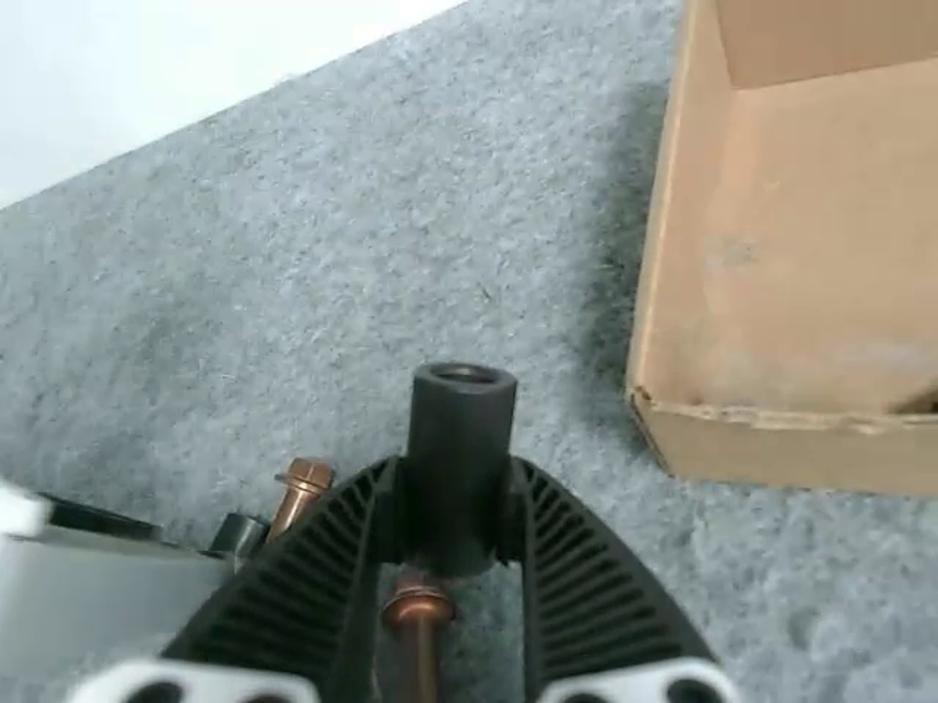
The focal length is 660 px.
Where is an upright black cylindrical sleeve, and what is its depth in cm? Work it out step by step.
Pixel: (462, 441)
Edge pixels: (409, 465), (505, 474)
Apparent span = √((505 − 409)² + (474 − 465)²) = 96 px
True span ≈ 1.8 cm
Depth = focal length × true span ÷ apparent span = 660 × 1.8 ÷ 96 = 12.4 cm
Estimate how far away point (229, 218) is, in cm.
34.5
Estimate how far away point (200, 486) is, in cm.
25.0
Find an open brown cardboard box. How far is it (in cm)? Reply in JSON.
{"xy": [792, 293], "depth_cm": 19.4}
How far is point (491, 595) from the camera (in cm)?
18.3
